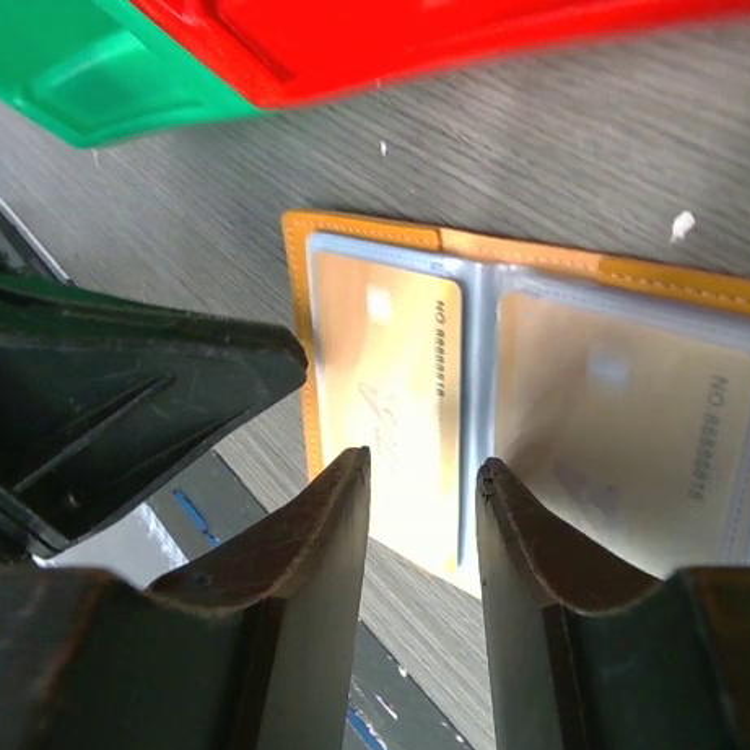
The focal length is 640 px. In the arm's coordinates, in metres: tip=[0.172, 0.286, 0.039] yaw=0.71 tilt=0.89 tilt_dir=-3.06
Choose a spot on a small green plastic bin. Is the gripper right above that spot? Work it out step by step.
Small green plastic bin: pixel (88, 69)
Spot straight below the gripper: (476, 439)
Offset right in the image ≈ -0.102 m
Offset up in the image ≈ 0.087 m
Image right, in the arm's axes = (cos(yaw), sin(yaw)) = (cos(0.71), sin(0.71)) = (0.758, 0.652)
Image up, in the arm's axes = (-sin(yaw), cos(yaw)) = (-0.652, 0.758)
Move = offset right × image right + offset up × image up = -0.102 × (0.758, 0.652) + 0.087 × (-0.652, 0.758) = (-0.134, -0.001) m
New position = tip + move = (0.172, 0.286) + (-0.134, -0.001) = (0.038, 0.285) m
Length of the move = √((-0.134)² + (-0.001)²) = 0.134 m
Lined up (within 0.02 m)? 0.134 ≥ 0.02, so no
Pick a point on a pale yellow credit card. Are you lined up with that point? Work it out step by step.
Pale yellow credit card: pixel (388, 324)
Spot straight below the gripper: (476, 439)
Offset right in the image ≈ -0.030 m
Offset up in the image ≈ 0.025 m
Image right, in the arm's axes = (cos(yaw), sin(yaw)) = (cos(0.71), sin(0.71)) = (0.758, 0.652)
Image up, in the arm's axes = (-sin(yaw), cos(yaw)) = (-0.652, 0.758)
Move = offset right × image right + offset up × image up = -0.030 × (0.758, 0.652) + 0.025 × (-0.652, 0.758) = (-0.039, -0.001) m
New position = tip + move = (0.172, 0.286) + (-0.039, -0.001) = (0.133, 0.285) m
Length of the move = √((-0.039)² + (-0.001)²) = 0.039 m
Lined up (within 0.02 m)? 0.039 ≥ 0.02, so no
